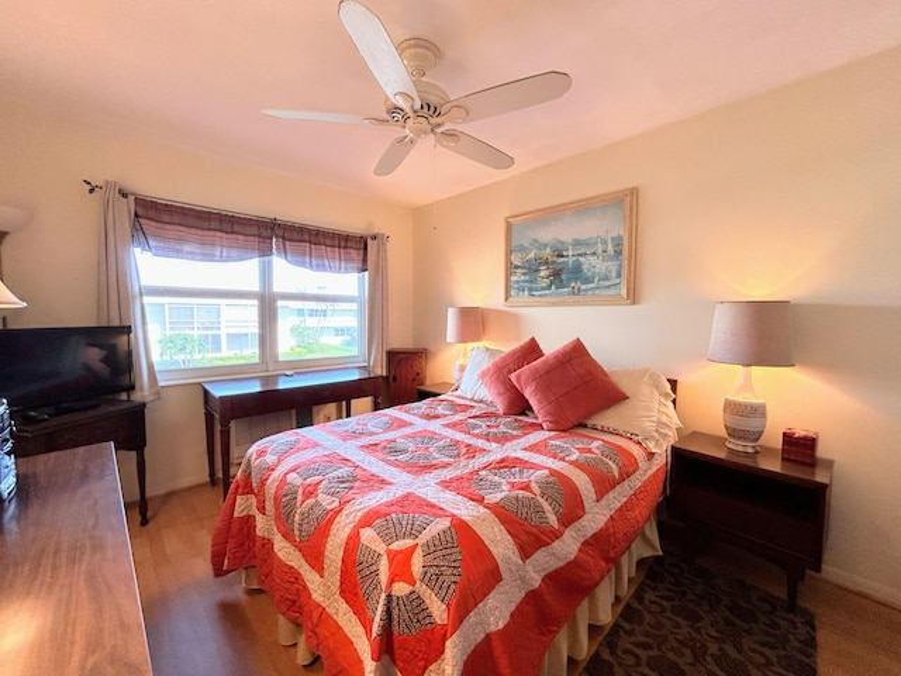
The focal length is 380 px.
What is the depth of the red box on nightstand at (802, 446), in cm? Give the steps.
Endpoints: (781, 446), (817, 446)
Physical span ≈ 17.5 cm
Span in pixels = 817 - 781 = 36 px
Depth = focal length × physical span / span in pixels = 380 × 17.5 / 36 = 184.7 cm
